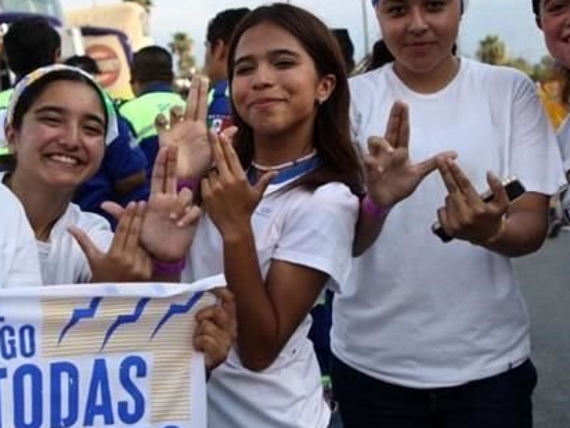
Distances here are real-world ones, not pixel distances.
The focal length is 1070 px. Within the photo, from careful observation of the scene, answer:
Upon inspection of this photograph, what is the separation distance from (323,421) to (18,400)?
2.45ft

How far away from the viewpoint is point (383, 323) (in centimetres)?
282

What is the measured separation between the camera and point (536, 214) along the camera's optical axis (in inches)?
107

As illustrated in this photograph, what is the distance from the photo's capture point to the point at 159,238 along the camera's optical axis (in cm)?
243

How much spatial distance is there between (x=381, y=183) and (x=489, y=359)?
0.56 m

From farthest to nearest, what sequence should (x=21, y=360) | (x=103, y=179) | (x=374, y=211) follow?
(x=103, y=179)
(x=374, y=211)
(x=21, y=360)

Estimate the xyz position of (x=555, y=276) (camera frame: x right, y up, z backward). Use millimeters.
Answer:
(2568, -597, -10421)

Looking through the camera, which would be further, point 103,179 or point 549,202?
point 103,179

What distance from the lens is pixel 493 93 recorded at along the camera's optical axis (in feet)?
9.32

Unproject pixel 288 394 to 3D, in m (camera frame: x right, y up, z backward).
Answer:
(0.01, -0.42, -2.47)

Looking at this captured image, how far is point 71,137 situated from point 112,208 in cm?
28

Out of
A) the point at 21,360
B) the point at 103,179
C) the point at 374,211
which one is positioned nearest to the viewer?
the point at 21,360

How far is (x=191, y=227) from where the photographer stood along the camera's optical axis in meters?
2.44

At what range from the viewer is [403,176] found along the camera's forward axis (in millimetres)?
2580

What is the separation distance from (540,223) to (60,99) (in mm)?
1257

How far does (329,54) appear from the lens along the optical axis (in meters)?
2.62

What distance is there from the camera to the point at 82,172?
272cm

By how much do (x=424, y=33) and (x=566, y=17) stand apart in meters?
0.35

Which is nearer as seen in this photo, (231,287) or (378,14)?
(231,287)

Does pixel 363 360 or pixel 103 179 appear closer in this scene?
pixel 363 360

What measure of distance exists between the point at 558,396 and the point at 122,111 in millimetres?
3016

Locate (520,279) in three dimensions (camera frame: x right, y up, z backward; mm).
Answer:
(2220, -618, -10307)

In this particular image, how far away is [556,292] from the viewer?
9.53 m
